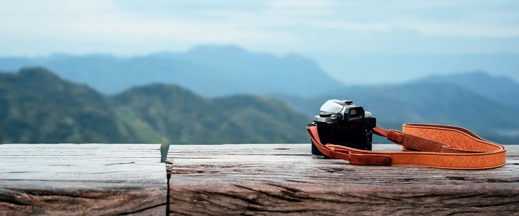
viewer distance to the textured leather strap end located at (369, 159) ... 1.025 meters
